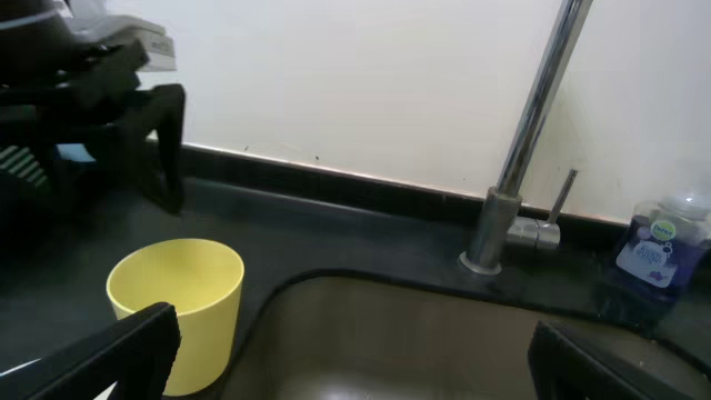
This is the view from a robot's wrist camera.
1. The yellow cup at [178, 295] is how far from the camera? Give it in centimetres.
It's 26.3 cm away.
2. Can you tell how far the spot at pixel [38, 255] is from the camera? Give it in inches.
About 13.1 in.
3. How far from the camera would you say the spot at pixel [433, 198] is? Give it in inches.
The camera is 18.8 in from the spot at pixel [433, 198].
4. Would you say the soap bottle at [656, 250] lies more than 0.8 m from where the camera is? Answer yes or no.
no
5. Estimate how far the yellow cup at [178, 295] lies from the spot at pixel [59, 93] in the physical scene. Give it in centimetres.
Approximately 15.5 cm.
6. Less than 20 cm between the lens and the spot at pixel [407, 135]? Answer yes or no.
no
